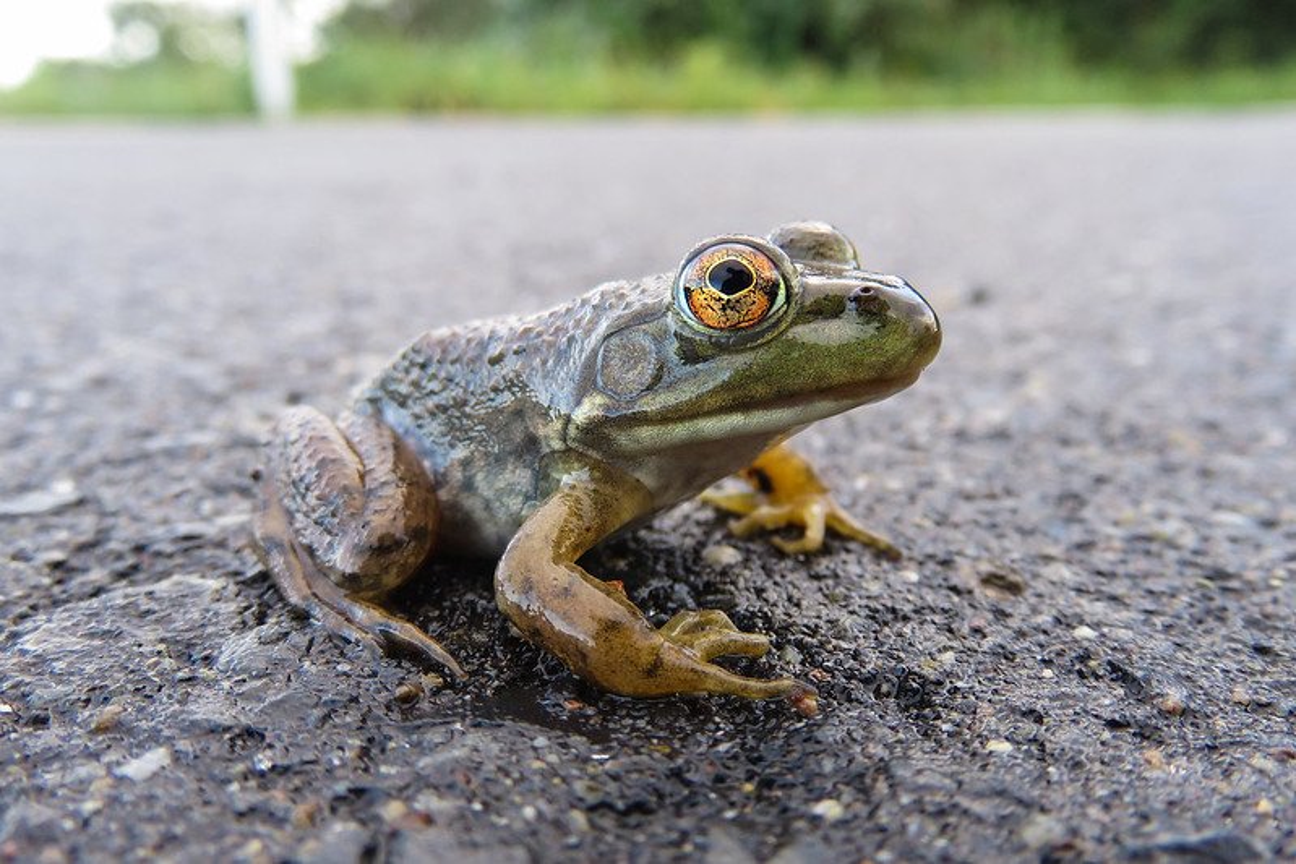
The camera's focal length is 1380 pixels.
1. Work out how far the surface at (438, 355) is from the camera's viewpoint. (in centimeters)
16.0
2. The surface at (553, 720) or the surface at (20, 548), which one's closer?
surface at (553, 720)
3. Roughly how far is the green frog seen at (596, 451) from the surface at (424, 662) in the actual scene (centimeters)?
2.9
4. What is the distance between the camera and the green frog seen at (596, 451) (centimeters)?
14.8
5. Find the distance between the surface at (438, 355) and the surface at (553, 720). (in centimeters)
5.1
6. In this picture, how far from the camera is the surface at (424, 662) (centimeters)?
13.5
